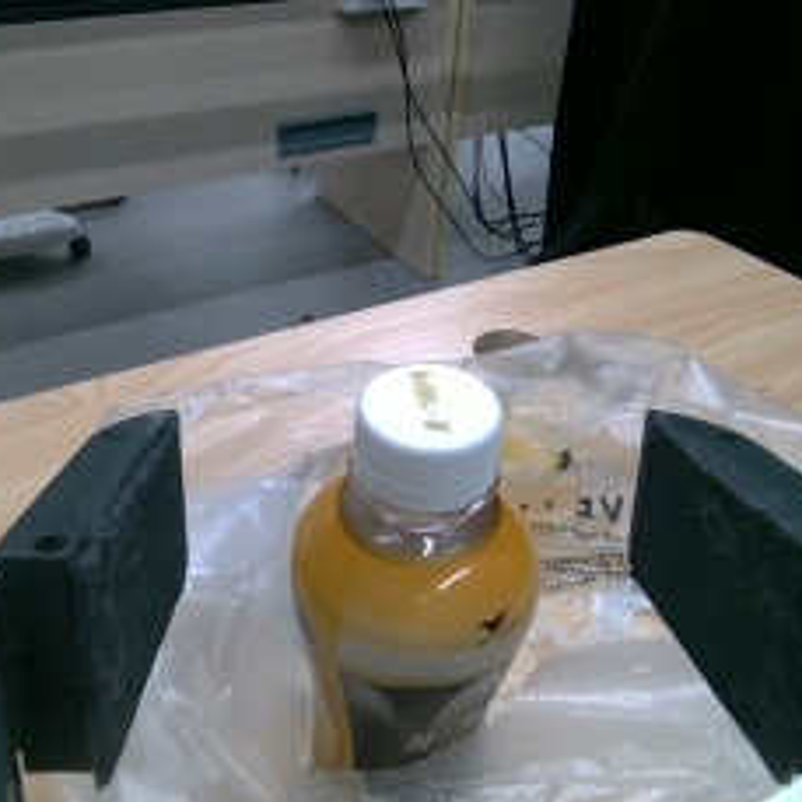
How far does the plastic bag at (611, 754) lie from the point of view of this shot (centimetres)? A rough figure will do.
Approximately 17 centimetres.
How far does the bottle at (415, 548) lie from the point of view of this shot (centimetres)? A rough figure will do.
Approximately 16 centimetres.
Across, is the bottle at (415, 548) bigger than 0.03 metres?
yep
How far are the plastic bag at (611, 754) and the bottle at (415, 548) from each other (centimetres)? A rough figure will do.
Around 7 centimetres, point to point.
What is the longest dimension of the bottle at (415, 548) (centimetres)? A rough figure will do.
Approximately 9 centimetres.
